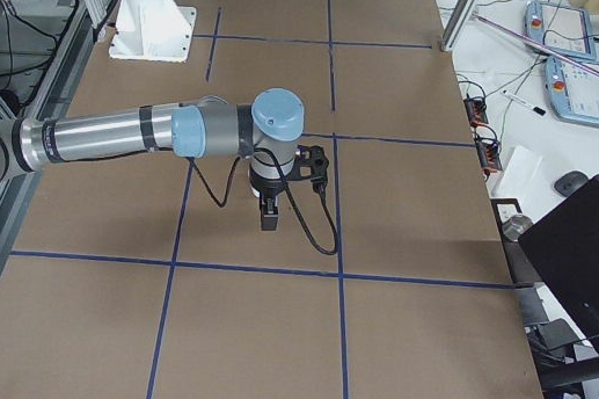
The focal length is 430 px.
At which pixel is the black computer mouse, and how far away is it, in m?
(568, 182), 1.239 m
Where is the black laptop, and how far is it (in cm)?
(578, 248), 82.8 cm
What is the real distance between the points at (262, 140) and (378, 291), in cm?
57.2
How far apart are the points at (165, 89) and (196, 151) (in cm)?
76.7
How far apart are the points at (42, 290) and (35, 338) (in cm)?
10.1
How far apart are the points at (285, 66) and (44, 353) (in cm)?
101.9
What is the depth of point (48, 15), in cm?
267.5
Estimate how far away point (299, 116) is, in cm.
60.5
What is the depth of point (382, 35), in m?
1.50
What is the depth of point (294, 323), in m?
0.95
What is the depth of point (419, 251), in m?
1.04
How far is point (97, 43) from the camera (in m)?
1.45
